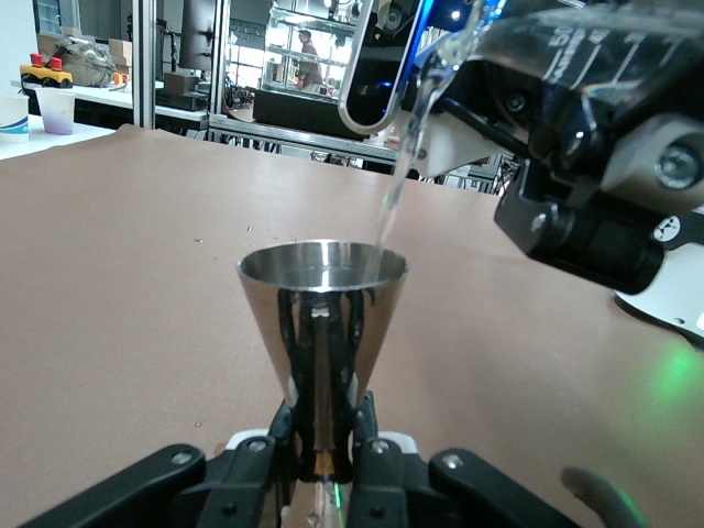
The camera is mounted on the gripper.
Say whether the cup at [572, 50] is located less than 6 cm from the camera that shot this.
No
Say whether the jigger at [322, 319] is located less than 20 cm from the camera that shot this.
Yes
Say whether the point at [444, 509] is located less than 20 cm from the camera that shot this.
Yes
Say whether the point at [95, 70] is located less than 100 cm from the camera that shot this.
No
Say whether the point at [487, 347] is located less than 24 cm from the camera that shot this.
No
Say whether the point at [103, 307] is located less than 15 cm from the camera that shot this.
No
